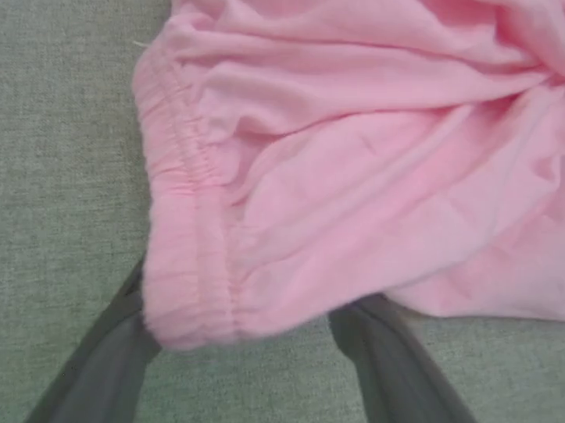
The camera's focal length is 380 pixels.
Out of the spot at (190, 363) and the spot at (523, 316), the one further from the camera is the spot at (523, 316).
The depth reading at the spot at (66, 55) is 0.141 m.
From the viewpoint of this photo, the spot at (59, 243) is 0.117 m away.
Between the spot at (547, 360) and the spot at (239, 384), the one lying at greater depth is the spot at (547, 360).
